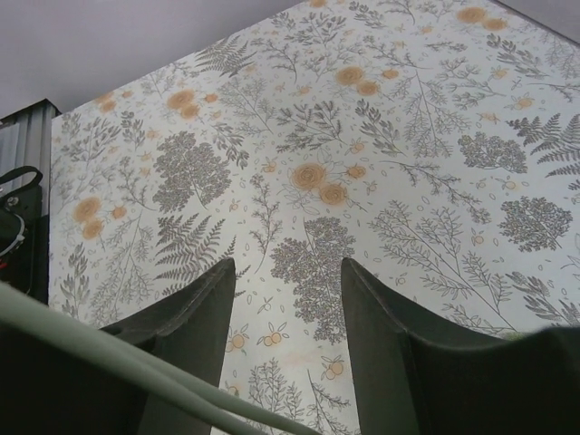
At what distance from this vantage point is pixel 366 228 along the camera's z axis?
1.196ft

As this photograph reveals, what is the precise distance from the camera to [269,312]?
13.42 inches

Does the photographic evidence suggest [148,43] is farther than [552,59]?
Yes

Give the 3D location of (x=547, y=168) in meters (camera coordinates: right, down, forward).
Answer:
(0.259, -0.054, 0.354)

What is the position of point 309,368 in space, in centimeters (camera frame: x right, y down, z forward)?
(1.6, 12.7, 30.6)

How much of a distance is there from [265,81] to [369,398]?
51.6 centimetres

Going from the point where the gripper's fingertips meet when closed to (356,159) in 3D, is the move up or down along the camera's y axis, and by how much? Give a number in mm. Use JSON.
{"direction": "up", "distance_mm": 92}

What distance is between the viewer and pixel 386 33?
53.2cm

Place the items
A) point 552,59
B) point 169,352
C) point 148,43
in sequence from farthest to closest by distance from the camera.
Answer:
point 148,43, point 552,59, point 169,352

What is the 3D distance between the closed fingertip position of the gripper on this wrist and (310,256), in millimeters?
215

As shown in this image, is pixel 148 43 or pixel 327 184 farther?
pixel 148 43

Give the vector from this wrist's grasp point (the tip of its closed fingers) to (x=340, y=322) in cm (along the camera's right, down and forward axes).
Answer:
(4.6, 7.2, 17.1)

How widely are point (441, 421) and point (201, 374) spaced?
6.2cm

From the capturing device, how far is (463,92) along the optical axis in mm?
433

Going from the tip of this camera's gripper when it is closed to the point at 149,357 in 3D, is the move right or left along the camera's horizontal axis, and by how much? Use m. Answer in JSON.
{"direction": "left", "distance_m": 0.023}

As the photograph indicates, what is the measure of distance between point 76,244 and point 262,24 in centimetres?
47.6

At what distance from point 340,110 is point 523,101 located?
0.697 ft

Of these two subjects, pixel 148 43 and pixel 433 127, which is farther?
pixel 148 43

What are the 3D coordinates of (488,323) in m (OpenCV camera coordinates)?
(0.164, 0.084, 0.292)

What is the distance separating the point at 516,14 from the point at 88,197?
648 mm

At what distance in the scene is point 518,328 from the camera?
285 mm

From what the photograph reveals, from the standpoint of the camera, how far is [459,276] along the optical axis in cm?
31.8

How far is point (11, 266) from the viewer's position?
44.5cm

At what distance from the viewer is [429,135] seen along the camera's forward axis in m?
0.411

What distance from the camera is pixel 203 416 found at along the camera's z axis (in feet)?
0.309

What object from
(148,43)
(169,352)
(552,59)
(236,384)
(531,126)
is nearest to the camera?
(169,352)

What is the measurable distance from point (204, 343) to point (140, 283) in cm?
33.0
